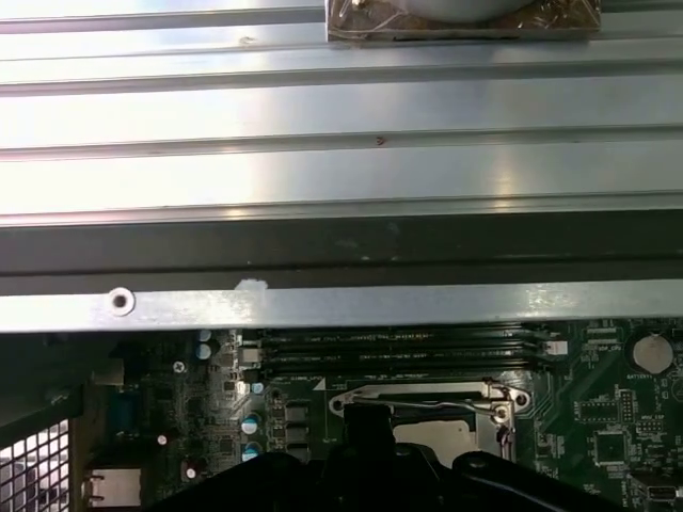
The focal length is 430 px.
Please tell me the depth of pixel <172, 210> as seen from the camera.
24.9 centimeters.
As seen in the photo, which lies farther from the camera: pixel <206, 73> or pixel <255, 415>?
Pixel <206, 73>.
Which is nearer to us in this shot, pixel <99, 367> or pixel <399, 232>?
Pixel <399, 232>.
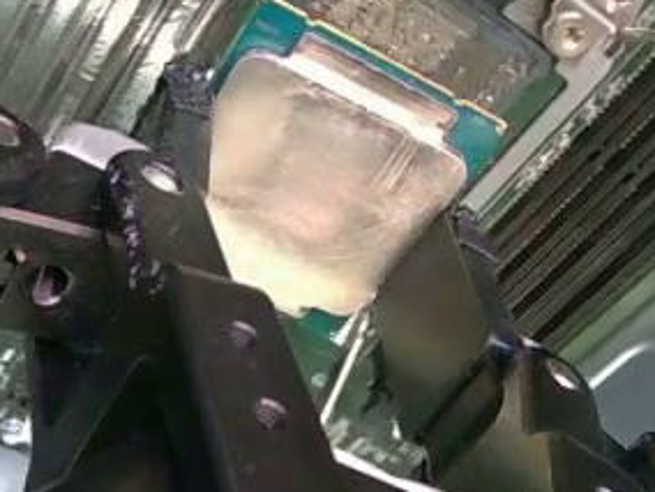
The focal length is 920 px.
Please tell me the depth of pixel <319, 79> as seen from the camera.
13.8 centimeters.
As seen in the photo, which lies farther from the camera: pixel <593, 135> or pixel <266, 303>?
Pixel <593, 135>.
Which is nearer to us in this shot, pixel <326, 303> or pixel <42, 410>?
Pixel <42, 410>.
